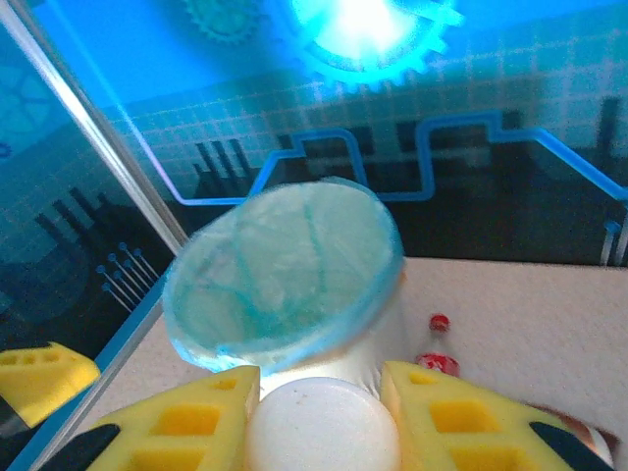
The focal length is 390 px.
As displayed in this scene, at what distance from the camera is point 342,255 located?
56.9 centimetres

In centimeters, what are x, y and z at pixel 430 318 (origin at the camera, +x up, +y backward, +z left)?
(-12.5, -60.6, -18.1)

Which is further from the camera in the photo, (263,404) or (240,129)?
(240,129)

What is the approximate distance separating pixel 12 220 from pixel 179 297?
19.33 inches

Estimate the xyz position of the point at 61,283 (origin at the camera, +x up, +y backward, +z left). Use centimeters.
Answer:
(-8.9, -77.7, 51.9)

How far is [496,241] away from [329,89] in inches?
15.29

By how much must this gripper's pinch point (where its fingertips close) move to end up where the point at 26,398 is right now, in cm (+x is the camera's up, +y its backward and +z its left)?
(-7.2, -16.0, 19.4)

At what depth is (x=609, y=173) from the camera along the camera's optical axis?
0.53 metres

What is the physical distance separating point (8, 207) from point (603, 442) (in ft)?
3.11

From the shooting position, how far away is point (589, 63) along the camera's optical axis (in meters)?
0.45

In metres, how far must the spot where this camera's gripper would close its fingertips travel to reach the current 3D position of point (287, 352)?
0.25

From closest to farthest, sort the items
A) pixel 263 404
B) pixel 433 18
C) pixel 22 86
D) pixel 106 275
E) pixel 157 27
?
pixel 263 404 → pixel 433 18 → pixel 157 27 → pixel 22 86 → pixel 106 275

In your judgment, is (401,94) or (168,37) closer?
(401,94)

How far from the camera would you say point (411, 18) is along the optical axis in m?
0.48

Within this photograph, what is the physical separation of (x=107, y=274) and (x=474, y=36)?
844 millimetres

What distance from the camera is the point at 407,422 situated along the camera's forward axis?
0.07 metres

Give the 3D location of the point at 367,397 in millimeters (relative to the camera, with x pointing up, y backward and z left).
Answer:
(-34, -81, -11)

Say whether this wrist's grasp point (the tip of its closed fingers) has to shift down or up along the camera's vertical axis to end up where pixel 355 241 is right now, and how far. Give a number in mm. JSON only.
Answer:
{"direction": "up", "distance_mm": 31}

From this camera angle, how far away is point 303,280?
2.008ft

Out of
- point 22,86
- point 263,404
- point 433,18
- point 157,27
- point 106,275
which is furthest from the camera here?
point 106,275

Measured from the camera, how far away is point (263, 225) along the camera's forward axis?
0.54m

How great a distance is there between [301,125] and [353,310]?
0.41m

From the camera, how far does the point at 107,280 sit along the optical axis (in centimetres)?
86.6

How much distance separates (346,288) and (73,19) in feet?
2.20

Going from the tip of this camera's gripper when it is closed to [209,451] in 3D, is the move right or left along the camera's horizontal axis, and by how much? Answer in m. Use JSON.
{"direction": "left", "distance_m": 0.017}

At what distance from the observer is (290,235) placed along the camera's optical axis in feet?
1.85

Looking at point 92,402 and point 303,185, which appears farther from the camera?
point 92,402
